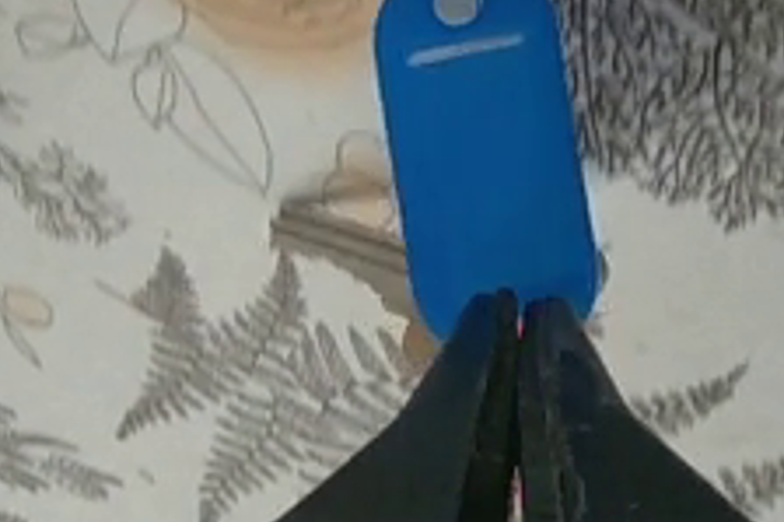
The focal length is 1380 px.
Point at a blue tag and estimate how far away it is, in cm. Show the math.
Location: (484, 145)
Edge pixels: (389, 152), (572, 122)
Span in pixels = sqrt((572 - 389)^2 + (152 - 122)^2) = 185 px
Real span: about 2.1 cm
Distance = focal length * real span / span in pixels = 1380 * 2.1 / 185 = 15.7 cm
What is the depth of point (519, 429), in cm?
10.6
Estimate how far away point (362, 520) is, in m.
0.084
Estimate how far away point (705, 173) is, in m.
0.173
